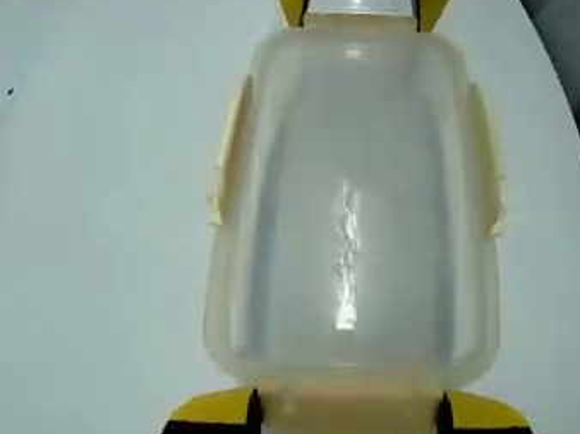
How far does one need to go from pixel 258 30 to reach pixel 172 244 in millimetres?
204

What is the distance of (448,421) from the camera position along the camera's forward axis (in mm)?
81

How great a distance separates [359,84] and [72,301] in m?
0.229

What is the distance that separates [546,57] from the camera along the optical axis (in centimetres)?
26.1

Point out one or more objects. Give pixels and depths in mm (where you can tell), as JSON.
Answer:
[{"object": "clear plastic food container", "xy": [354, 211]}, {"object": "end latch", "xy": [350, 414], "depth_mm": 106}, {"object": "white table", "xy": [48, 229], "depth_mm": 237}]

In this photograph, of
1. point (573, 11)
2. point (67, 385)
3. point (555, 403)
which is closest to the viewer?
point (555, 403)

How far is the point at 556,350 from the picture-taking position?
0.526 feet

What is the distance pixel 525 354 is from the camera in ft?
0.536

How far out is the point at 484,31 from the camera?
0.278 metres

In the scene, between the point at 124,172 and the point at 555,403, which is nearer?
the point at 555,403

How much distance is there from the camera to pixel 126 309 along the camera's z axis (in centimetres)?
20.4

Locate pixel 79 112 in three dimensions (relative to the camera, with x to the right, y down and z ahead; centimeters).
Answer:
(-19.7, -9.4, 28.5)

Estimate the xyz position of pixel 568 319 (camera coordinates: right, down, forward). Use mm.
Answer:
(167, 64, 166)

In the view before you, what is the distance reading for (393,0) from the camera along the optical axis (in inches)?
11.96

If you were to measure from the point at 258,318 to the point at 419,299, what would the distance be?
74mm

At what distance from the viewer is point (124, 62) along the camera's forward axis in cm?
30.5

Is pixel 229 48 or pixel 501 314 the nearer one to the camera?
pixel 501 314

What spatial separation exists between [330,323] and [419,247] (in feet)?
0.181
